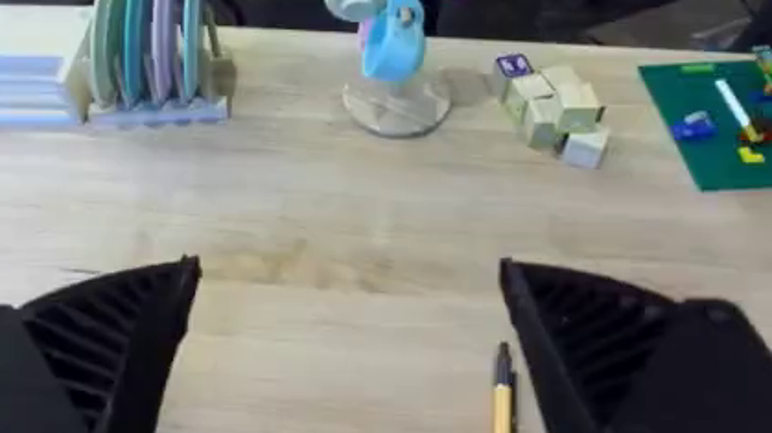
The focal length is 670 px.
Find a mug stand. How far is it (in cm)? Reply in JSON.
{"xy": [395, 109], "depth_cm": 62.7}
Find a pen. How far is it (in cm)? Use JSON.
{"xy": [505, 376], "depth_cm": 46.0}
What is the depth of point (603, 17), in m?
2.198
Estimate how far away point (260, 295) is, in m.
0.513
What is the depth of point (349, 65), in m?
0.681
